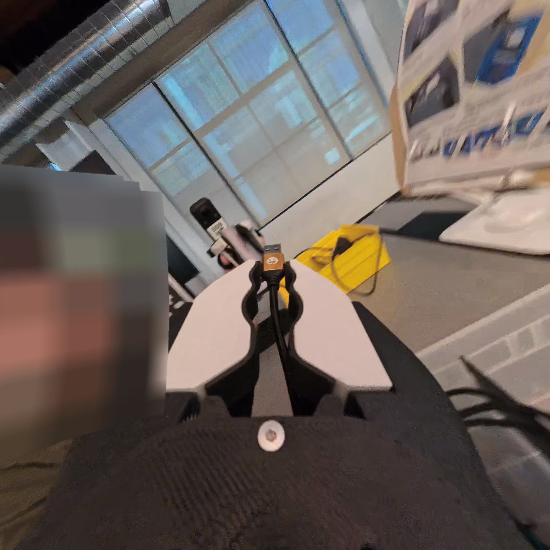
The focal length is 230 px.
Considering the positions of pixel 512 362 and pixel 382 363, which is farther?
pixel 512 362

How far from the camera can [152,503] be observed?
41 mm

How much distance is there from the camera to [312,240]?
10.523 ft

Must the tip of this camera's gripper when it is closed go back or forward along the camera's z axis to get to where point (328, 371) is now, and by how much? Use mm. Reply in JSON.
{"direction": "back", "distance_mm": 77}

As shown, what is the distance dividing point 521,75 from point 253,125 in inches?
121.01

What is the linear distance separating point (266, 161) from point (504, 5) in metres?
2.937

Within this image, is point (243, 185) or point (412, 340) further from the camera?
point (243, 185)

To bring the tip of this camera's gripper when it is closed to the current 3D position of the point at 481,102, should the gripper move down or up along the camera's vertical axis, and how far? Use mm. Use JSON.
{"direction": "up", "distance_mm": 239}

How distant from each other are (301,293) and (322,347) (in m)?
0.029

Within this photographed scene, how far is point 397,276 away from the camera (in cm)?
52.3

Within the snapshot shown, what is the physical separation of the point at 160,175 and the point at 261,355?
299.0 centimetres

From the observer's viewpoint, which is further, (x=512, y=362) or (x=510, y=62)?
(x=510, y=62)

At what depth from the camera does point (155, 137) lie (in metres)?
2.731

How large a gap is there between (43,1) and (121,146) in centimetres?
109.5

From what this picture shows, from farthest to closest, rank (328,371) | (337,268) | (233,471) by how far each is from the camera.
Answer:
(337,268) → (328,371) → (233,471)

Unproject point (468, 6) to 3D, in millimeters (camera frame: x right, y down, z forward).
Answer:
(266, -370, 318)

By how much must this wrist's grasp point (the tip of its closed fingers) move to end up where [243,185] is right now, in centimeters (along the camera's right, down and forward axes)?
(-40.5, -115.3, 284.5)

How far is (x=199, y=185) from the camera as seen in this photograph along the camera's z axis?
9.591 feet

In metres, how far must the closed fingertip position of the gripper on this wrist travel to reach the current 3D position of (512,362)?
0.259

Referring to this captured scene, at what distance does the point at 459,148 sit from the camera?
1.244ft

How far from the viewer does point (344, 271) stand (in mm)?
565

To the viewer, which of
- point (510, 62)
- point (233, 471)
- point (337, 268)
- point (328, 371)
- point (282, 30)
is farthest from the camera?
point (282, 30)

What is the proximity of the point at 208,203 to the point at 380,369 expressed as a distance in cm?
44.0

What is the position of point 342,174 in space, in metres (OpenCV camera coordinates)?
(0.895, -1.334, 3.047)

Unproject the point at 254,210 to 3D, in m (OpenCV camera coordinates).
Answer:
(-0.269, -0.854, 3.077)

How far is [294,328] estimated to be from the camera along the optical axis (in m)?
0.082

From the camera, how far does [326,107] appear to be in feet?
9.522
